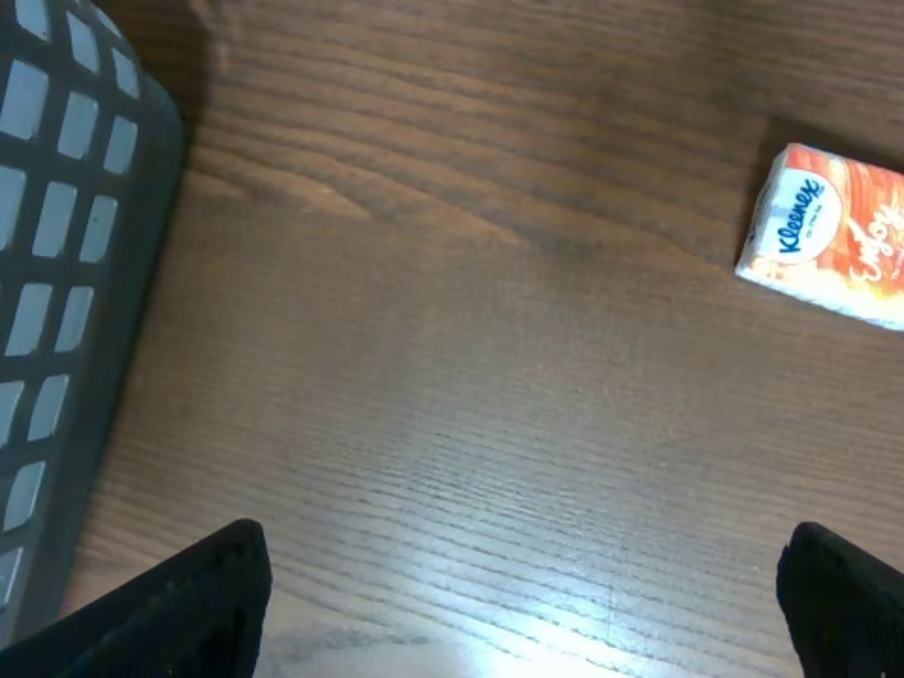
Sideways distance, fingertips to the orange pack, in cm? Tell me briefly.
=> Looks like 13 cm to the right.
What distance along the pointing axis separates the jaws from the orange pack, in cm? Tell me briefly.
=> Roughly 15 cm.
